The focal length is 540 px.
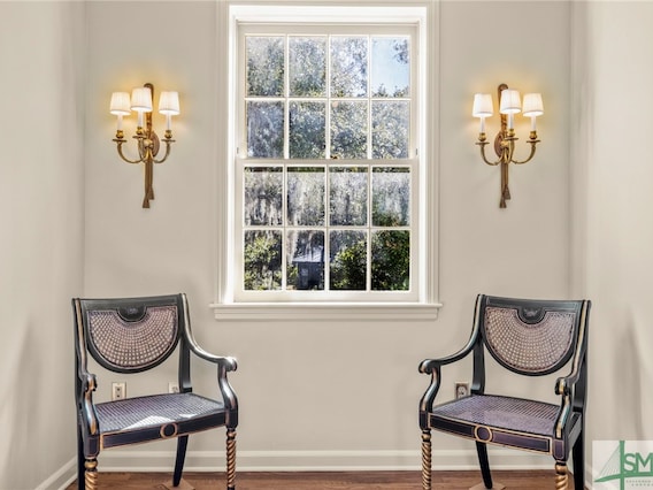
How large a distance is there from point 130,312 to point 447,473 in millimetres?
1748

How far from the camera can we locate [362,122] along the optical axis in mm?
2946

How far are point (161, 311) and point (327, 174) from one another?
1.11 meters

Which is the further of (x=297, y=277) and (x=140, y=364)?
(x=297, y=277)

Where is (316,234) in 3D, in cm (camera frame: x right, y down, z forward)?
(-5, -6, 293)

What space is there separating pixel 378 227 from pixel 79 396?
163 centimetres

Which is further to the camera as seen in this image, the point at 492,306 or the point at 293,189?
the point at 293,189

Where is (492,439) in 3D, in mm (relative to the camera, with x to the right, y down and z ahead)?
(624, 731, 1992)

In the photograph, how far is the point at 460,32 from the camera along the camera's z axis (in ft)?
9.14

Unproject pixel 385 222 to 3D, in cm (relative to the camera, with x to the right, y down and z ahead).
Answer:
(33, -12, 293)

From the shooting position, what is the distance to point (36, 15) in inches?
93.0

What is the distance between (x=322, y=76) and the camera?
296cm

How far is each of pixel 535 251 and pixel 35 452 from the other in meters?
2.54

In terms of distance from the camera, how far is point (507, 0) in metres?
2.78

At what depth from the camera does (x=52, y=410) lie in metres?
2.52

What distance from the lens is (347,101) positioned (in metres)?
2.95

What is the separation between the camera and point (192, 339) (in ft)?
8.24

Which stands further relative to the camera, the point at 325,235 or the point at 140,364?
the point at 325,235

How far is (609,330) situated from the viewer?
2399mm

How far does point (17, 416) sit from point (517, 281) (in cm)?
238

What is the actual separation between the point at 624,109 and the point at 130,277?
97.3 inches
